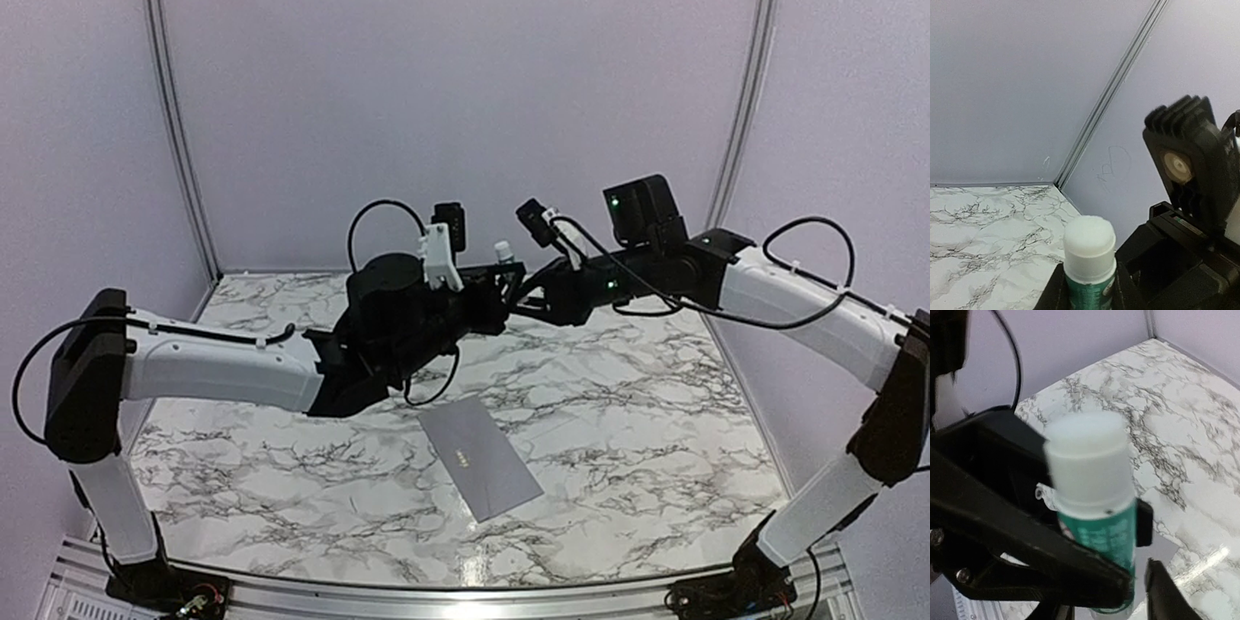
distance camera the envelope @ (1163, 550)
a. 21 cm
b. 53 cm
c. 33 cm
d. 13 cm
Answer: c
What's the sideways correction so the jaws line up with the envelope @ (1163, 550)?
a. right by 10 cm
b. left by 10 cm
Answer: a
